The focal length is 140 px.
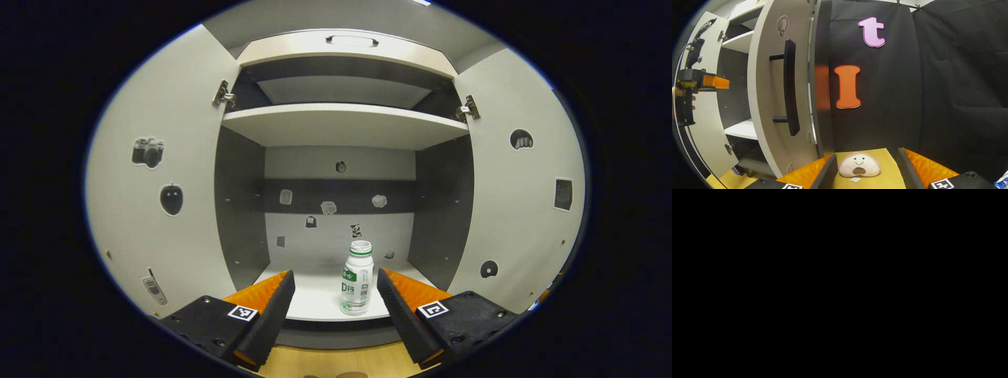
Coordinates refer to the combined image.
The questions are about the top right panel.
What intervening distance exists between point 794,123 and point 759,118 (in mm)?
54

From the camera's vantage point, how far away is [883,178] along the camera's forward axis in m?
0.551

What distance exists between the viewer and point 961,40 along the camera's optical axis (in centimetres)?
51.6

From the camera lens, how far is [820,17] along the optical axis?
0.411 meters

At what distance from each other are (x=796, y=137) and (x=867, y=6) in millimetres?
1147

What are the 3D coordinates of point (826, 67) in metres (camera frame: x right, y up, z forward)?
(-0.070, 0.148, 0.623)

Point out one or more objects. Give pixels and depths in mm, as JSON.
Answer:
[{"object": "dark bar handle", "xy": [790, 85], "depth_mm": 184}, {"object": "soft round face toy", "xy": [859, 164], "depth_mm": 577}]

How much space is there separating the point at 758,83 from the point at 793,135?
0.306ft

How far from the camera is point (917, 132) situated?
35.49 inches

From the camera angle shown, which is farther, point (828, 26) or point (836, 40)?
point (836, 40)

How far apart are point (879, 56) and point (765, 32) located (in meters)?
0.864

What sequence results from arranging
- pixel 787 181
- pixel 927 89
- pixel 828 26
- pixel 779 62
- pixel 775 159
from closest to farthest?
pixel 787 181 < pixel 775 159 < pixel 779 62 < pixel 828 26 < pixel 927 89

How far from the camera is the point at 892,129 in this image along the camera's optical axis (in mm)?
917

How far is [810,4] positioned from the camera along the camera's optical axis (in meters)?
0.336

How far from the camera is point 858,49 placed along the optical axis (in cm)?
88.9

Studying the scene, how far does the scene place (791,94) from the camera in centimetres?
18.5

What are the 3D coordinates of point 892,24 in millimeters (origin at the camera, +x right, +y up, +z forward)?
(386, 647, 866)

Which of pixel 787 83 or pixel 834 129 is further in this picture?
pixel 834 129
